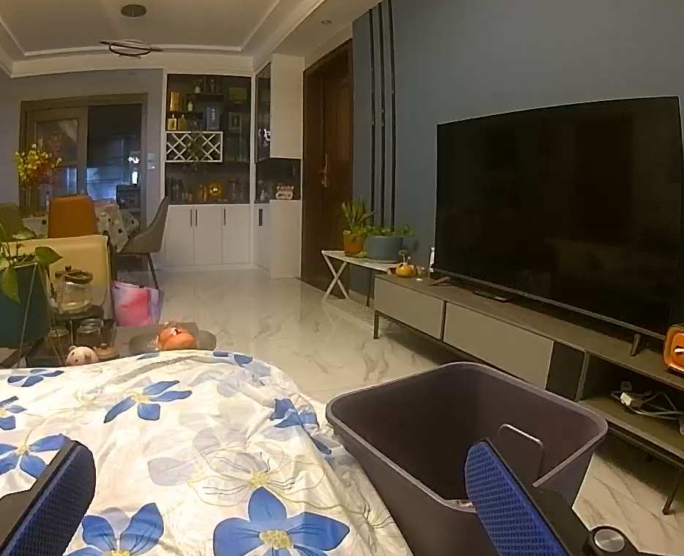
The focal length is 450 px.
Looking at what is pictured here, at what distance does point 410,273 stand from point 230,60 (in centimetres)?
377.0

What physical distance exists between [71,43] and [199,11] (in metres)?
1.513

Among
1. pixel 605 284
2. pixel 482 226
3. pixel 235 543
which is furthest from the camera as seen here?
pixel 482 226

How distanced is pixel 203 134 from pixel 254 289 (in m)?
2.156

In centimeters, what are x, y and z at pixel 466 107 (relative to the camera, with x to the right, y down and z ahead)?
(73.4, -98.5, 242.0)

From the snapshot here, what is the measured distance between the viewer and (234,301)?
3.560m

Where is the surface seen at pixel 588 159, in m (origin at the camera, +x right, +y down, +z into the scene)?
(0.982, -0.480, 1.560)

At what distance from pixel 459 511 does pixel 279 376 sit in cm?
35.3

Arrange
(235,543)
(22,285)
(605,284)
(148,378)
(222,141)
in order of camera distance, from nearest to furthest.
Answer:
(235,543) → (148,378) → (22,285) → (605,284) → (222,141)

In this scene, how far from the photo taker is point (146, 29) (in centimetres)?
378.4

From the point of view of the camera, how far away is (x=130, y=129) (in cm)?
459.2

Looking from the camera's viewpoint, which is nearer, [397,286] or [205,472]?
[205,472]

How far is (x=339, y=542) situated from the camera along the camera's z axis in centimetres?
28.0

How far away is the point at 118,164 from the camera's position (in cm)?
459.7

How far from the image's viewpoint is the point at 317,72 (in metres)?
4.355

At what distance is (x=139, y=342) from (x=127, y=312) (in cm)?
128.7

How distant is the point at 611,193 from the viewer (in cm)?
147.9

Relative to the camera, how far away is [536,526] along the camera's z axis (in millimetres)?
75

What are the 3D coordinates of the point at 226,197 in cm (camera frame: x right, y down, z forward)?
(-133.0, -96.4, 513.6)

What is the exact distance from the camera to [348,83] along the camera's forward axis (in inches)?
149.83

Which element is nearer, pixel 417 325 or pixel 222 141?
pixel 417 325

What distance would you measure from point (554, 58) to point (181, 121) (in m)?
4.201

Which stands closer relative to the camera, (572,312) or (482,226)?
(572,312)
